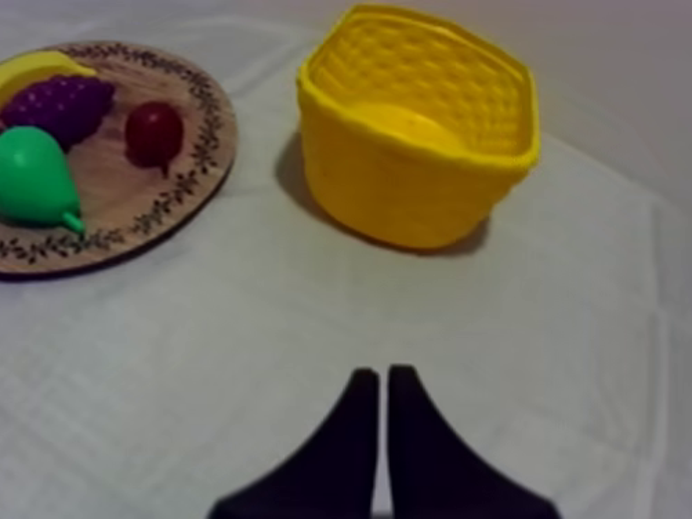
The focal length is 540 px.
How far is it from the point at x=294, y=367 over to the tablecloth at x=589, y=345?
About 23.2 cm apart.
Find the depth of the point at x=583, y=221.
Approximately 49.6 cm.
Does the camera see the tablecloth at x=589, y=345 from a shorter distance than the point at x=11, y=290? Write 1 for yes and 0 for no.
0
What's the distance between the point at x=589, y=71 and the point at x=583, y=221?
18.5 cm or so.
